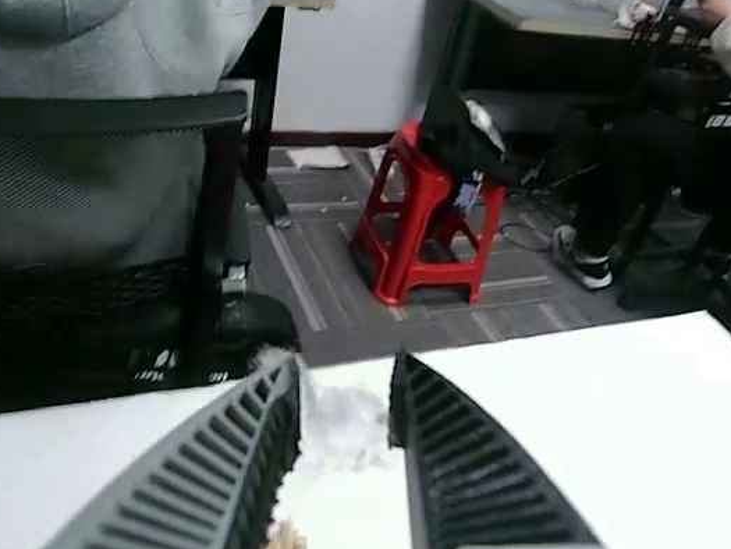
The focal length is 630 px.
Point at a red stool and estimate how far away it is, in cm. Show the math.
Location: (401, 272)
Edges: (368, 201), (490, 246)
Size in the image = sqrt((490 - 368)^2 + (246 - 201)^2) = 130 px
Actual size ≈ 37.2 cm
Distance = focal length * actual size / size in the image = 630 * 37.2 / 130 = 180.3 cm
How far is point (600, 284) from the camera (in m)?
1.99
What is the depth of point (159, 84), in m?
0.61
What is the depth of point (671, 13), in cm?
181.0
